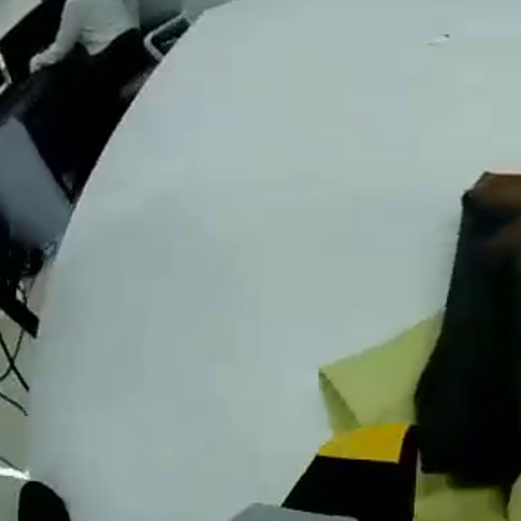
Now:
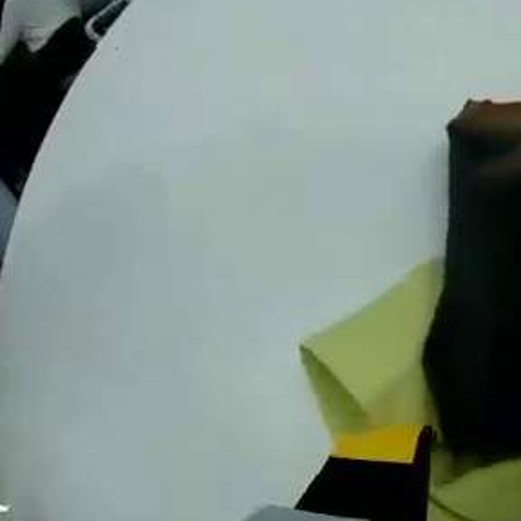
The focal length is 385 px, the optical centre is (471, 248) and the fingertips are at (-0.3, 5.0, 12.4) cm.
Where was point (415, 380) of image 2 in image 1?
[407, 411]
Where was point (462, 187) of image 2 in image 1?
[466, 253]
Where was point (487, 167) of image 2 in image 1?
[490, 237]
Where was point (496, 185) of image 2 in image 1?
[493, 253]
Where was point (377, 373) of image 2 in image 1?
[378, 402]
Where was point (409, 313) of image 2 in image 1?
[411, 356]
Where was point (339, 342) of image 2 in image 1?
[350, 373]
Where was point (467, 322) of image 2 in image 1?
[455, 369]
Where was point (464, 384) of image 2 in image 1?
[448, 419]
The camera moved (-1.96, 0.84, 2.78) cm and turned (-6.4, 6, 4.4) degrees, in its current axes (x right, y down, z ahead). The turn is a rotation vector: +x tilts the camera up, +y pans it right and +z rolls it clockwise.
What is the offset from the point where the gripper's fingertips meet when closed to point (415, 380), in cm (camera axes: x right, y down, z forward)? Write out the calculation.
Match in image 1: (407, 411)
Lens distortion: large, but it has little effect on this depth
Without the rotation = (407, 411) rotated by (6.4, -6, -4.4) degrees = (379, 371)
Disparity in x = 379 - 415 = -36 px
Pixels from centre = 379 - 471 = -92 px
Depth = (focal length × move right - pixels from centre × move ahead) / disparity = (385 × (-1.96) - (-92) × 2.78) / (-36) = (-754.6 - (-255.76)) / (-36) = -498.84 / (-36) = 13.9 cm
Right of the camera ≈ -2.1 cm
Down from the camera ≈ 5.0 cm
Offset = (right, down, depth) - fingertips = (-2.1, 5.0, 13.9) - (-0.3, 5.0, 12.4) = (-1.8, 0.0, 1.5) cm
Would the fingertips close on that exact spot? maybe
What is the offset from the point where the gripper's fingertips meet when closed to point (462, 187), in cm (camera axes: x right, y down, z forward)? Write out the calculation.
Match in image 1: (466, 253)
Lens distortion: small
Without the rotation = (466, 253) rotated by (6.4, -6, -4.4) degrees = (424, 212)
Disparity in x = 424 - 462 = -38 px
Pixels from centre = 424 - 471 = -47 px
Depth = (focal length × move right - pixels from centre × move ahead) / disparity = (385 × (-1.96) - (-47) × 2.78) / (-38) = (-754.6 - (-130.66)) / (-38) = -623.94 / (-38) = 16.4 cm
Right of the camera = (x - centre x) × depth / focal length = (462 - 471) × 16.4 / 385 = -0.4 cm
Down from the camera = (y - centre y) × depth / focal length = (187 - 248) × 16.4 / 385 = -2.6 cm
Offset = (right, down, depth) - fingertips = (-0.4, -2.6, 16.4) - (-0.3, 5.0, 12.4) = (-0.1, -7.6, 4.0) cm
Would the fingertips close on that exact spot? no
